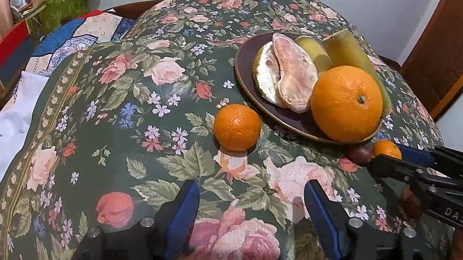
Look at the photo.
If the image is revealed gradually from the bottom up, which of the small orange at (236,127) or the peeled pomelo segment at (299,75) appears last?
A: the small orange
B: the peeled pomelo segment
B: the peeled pomelo segment
As the camera sees it, on which side, right or left, is the small orange at (236,127) free to be touched without a sideways swipe also catching the dark reddish fruit at (358,153)?
A: left
B: right
A: left
Does nudging the large orange at (345,97) on its right side, as the camera sees it, move it farther or closer, relative to the small orange at (236,127)?
A: closer
B: farther
A: closer
